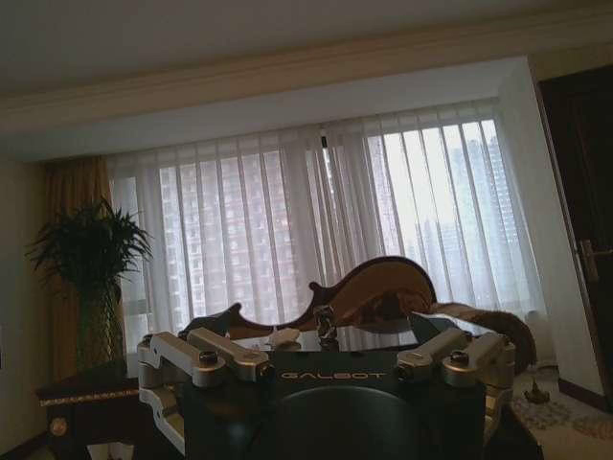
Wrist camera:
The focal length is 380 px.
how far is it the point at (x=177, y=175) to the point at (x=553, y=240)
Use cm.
Roughly 294 centimeters in a straight line.

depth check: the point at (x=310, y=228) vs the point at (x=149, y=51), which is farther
It's the point at (x=310, y=228).

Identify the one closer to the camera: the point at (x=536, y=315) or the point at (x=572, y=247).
The point at (x=572, y=247) is closer to the camera.

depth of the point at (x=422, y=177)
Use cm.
Approximately 326 centimeters.

